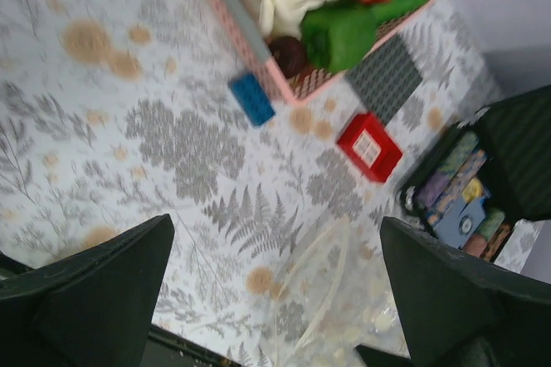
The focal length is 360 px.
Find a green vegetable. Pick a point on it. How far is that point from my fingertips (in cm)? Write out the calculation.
Where the fingertips would meet: at (275, 225), depth: about 14.9 cm
Green vegetable: at (338, 26), depth: about 39.2 cm
Forward = object depth - fingertip depth = 39.2 - 14.9 = 24.3 cm
Right of the fingertips: about 6.7 cm
Down from the fingertips: about -18.7 cm
Total distance = sqrt(forward^2 + right^2 + down^2) = sqrt(24.3^2 + 6.7^2 + (-18.7)^2) = 31.4 cm
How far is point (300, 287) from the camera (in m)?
0.549
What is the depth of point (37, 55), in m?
0.357
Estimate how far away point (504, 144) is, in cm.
67.0
